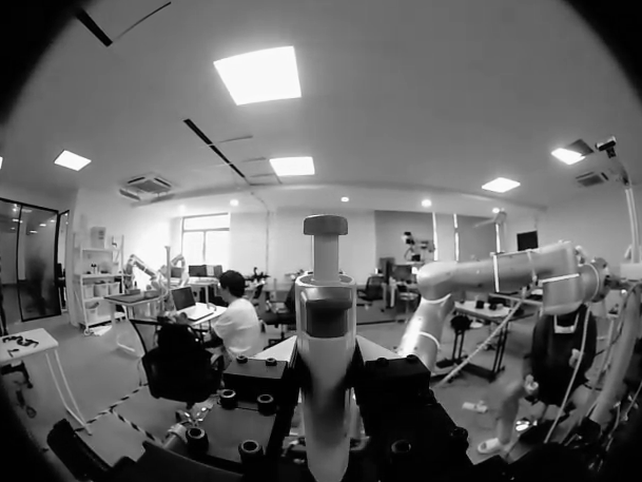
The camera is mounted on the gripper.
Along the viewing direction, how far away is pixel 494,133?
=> ~5.7 feet
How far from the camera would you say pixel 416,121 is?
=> ~6.4 feet
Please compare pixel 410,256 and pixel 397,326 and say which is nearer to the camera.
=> Pixel 410,256
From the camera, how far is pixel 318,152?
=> ~9.1 feet
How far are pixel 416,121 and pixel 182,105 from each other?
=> ~7.5 feet
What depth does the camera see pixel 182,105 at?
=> ~4.9 feet
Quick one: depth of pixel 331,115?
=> ~6.5 feet
